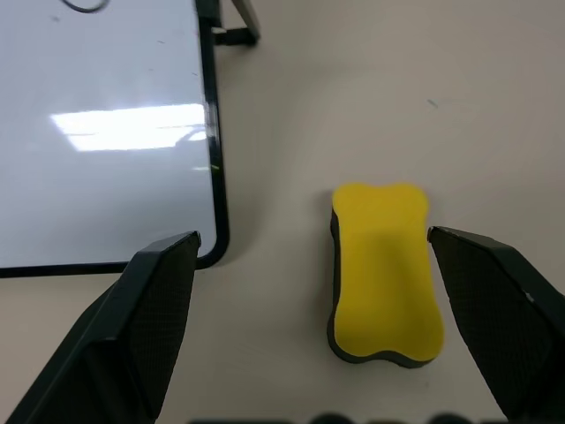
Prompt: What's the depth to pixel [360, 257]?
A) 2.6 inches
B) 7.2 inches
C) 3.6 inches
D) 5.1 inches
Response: D) 5.1 inches

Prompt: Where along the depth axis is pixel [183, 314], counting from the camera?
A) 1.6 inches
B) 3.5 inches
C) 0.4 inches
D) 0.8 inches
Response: B) 3.5 inches

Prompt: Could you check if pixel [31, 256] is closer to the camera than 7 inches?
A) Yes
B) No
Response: A) Yes

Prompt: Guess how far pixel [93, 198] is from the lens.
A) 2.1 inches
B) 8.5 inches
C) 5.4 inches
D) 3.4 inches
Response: C) 5.4 inches

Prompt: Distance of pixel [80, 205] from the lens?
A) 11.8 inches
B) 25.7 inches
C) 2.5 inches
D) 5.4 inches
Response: D) 5.4 inches

